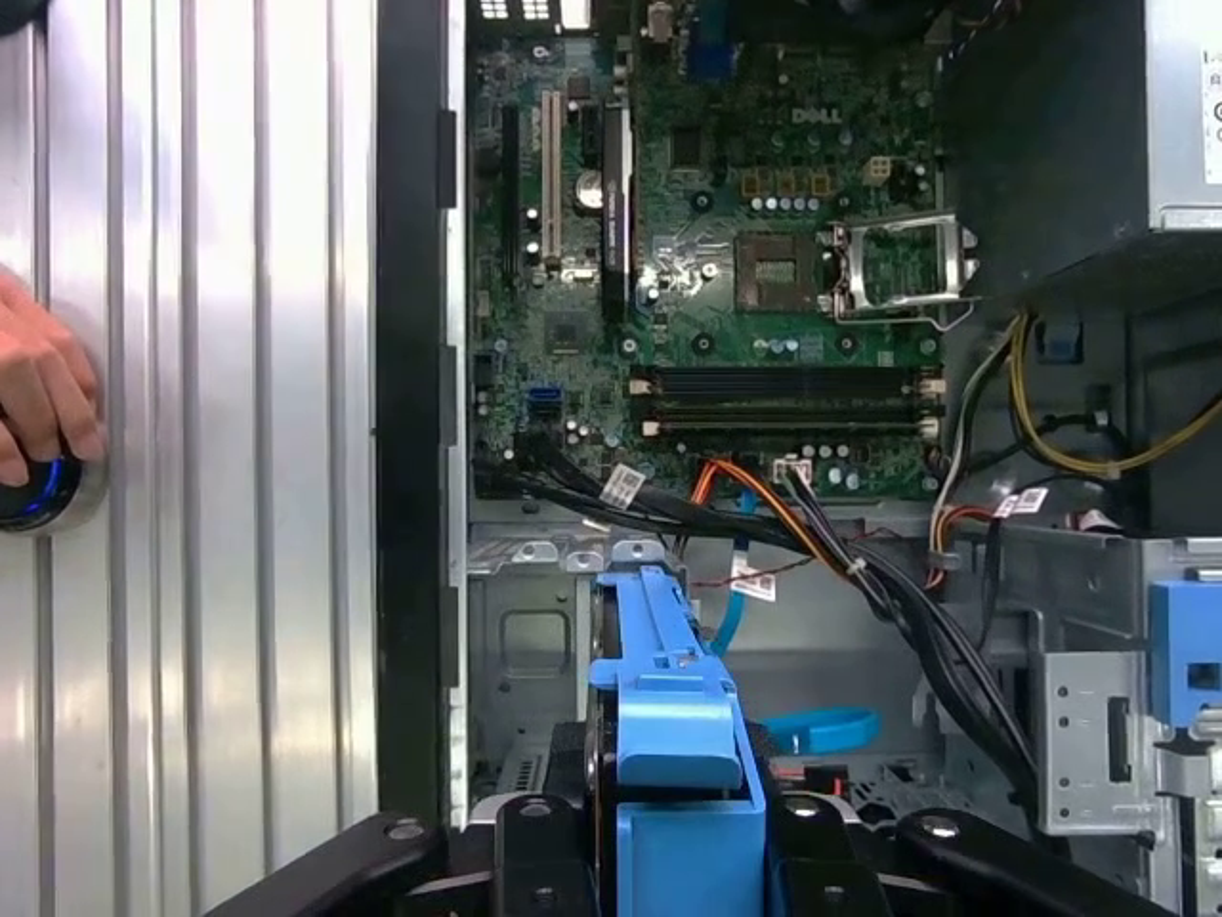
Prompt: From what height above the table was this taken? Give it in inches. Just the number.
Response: 16.3

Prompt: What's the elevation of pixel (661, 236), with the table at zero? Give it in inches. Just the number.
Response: 0.6

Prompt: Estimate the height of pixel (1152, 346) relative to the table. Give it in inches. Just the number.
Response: 0.7

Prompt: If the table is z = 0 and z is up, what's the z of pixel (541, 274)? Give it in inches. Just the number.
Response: 0.7

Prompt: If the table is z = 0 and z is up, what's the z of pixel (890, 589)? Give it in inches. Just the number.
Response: 2.9

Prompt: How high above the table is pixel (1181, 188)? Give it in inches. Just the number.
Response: 6.2

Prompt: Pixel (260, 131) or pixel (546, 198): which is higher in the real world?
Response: pixel (546, 198)

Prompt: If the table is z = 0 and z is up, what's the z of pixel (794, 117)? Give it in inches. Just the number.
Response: 0.6

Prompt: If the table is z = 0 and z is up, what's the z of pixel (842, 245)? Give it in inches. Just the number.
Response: 0.7

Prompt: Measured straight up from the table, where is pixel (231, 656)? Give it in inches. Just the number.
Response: 0.0

